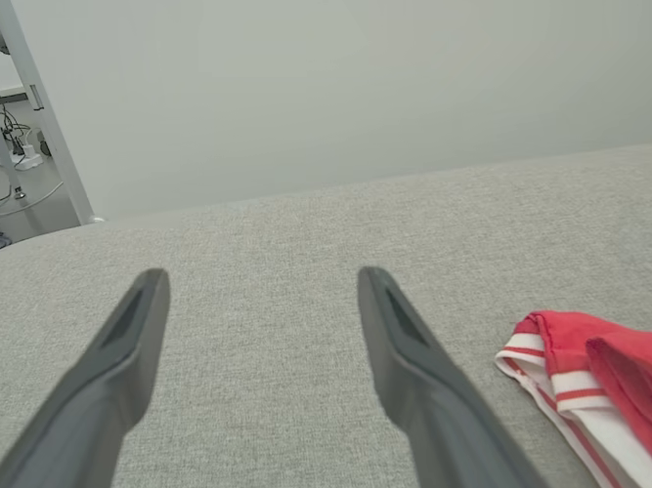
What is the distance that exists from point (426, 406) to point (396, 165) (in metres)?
0.654

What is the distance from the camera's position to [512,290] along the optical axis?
0.297m

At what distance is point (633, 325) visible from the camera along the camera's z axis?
26.7 centimetres

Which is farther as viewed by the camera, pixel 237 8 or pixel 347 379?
pixel 237 8

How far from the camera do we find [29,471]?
0.055 metres

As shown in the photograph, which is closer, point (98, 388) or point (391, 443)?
point (98, 388)

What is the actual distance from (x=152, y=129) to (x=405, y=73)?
34.8cm

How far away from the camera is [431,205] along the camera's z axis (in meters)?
0.398

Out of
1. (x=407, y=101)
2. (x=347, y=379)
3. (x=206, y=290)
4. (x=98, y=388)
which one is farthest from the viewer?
(x=407, y=101)

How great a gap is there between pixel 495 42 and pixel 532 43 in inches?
1.78

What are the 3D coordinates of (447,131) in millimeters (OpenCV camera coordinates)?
(162, -154, 689)

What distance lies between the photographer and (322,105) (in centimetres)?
65.5

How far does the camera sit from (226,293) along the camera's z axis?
0.318 metres

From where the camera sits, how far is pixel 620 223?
34.8 cm

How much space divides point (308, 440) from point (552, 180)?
1.015ft

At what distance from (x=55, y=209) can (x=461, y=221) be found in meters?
1.406

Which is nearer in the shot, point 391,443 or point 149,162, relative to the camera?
point 391,443

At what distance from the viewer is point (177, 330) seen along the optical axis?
0.292 meters

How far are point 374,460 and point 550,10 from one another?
60.0 centimetres

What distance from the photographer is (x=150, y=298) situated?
0.089m

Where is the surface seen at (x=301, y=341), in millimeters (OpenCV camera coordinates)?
(-14, 56, 274)

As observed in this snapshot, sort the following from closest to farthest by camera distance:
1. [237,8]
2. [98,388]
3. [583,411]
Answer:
[98,388], [583,411], [237,8]

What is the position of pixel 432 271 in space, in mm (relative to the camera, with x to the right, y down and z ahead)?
(66, 18, 317)
